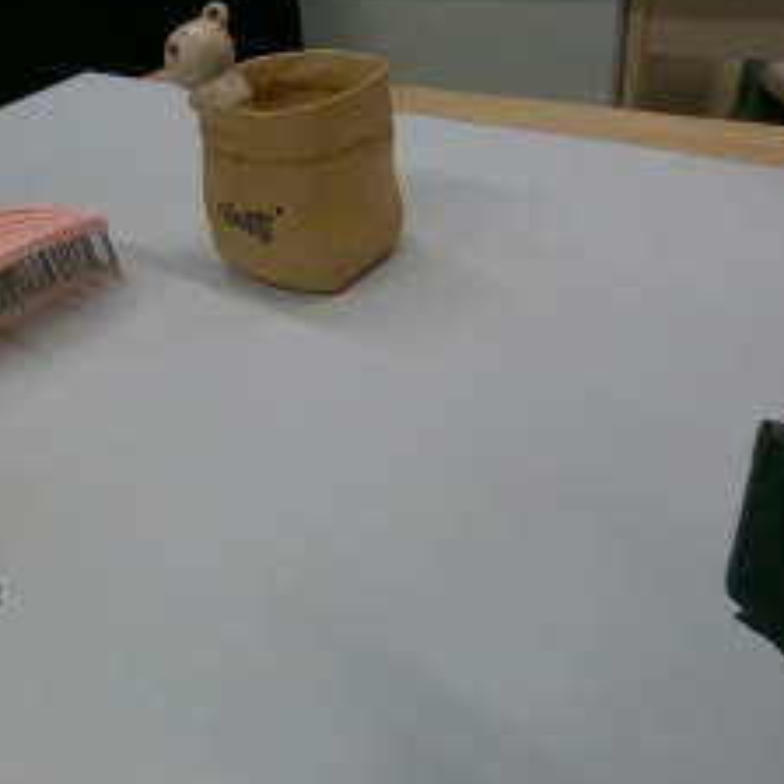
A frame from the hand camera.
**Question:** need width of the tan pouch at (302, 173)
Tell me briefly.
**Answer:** The tan pouch at (302, 173) is approximately 7.5cm in width.

